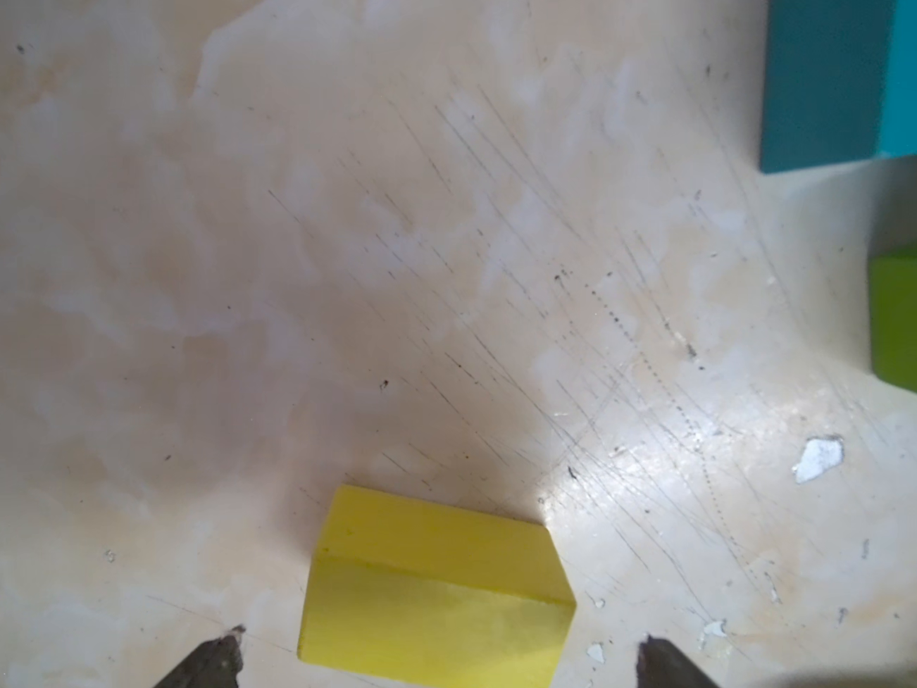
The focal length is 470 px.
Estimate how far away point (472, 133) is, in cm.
10.1
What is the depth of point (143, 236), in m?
0.107
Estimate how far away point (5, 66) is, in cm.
9.7
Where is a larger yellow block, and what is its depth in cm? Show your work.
Position in the image: (439, 593)
Edge pixels: (311, 570), (570, 624)
Apparent span = √((570 - 311)² + (624 - 570)²) = 265 px
Real span ≈ 5.8 cm
Depth = focal length · real span / apparent span = 470 · 5.8 / 265 = 10.3 cm
